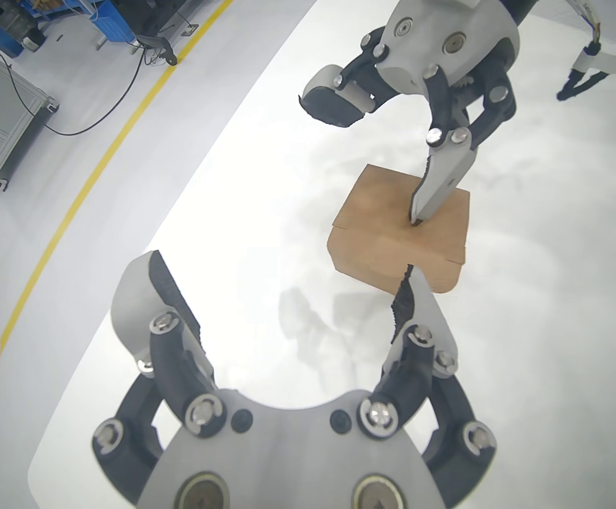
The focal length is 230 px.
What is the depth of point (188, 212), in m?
0.330
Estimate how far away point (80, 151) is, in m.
1.593
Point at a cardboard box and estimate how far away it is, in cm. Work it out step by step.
Location: (373, 243)
Endpoints: (337, 216), (465, 253)
Span in pixels = sqrt((465 - 337)^2 + (253 - 216)^2) = 133 px
Actual span ≈ 9.3 cm
Distance = focal length * actual span / span in pixels = 230 * 9.3 / 133 = 16.1 cm
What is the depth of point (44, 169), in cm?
170.8
